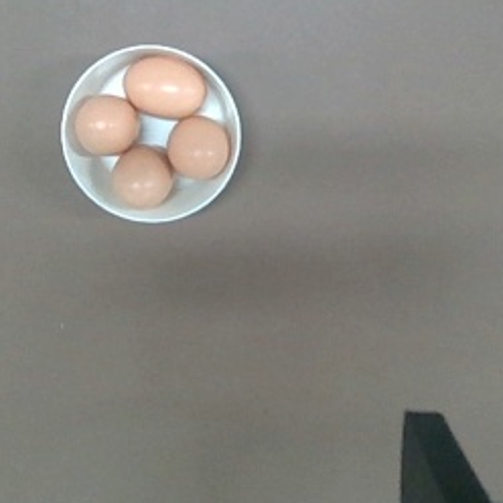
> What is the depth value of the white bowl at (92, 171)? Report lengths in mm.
approx. 538mm
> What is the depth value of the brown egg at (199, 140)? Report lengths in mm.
approx. 517mm
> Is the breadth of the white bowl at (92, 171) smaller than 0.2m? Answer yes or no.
yes
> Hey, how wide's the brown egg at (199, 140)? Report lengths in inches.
approx. 1.6in
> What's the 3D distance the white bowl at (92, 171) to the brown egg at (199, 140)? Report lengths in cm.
approx. 8.0cm
